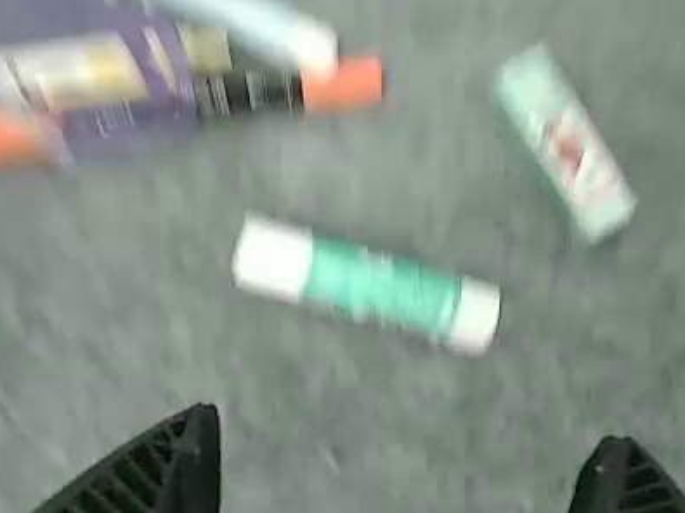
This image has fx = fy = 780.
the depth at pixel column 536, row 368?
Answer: Approximately 256 mm.
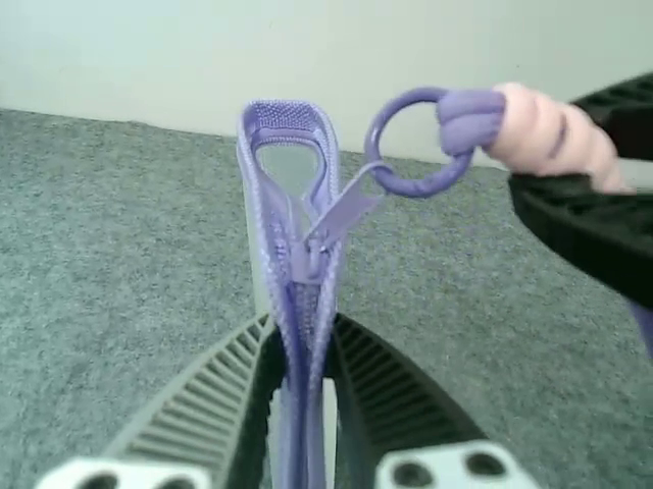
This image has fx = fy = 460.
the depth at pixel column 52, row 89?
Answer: Approximately 454 mm.
